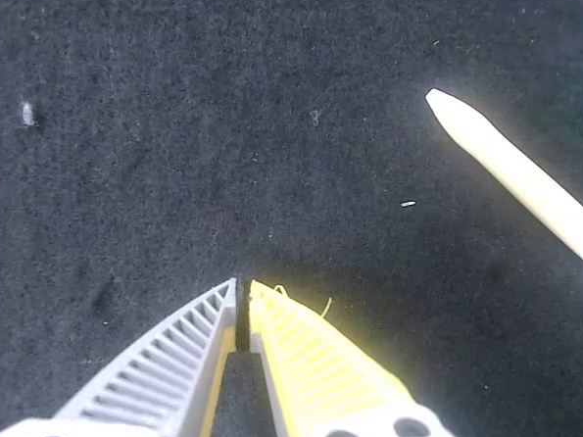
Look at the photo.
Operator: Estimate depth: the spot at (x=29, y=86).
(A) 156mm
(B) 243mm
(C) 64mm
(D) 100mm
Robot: A
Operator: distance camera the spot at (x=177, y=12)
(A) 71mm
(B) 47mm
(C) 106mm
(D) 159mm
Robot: D
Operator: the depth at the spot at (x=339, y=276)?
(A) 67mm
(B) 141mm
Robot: B
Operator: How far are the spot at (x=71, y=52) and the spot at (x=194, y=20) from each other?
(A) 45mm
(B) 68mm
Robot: A
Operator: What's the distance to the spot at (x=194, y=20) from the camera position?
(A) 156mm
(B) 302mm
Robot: A
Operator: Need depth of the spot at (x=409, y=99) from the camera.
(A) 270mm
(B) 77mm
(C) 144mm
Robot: C
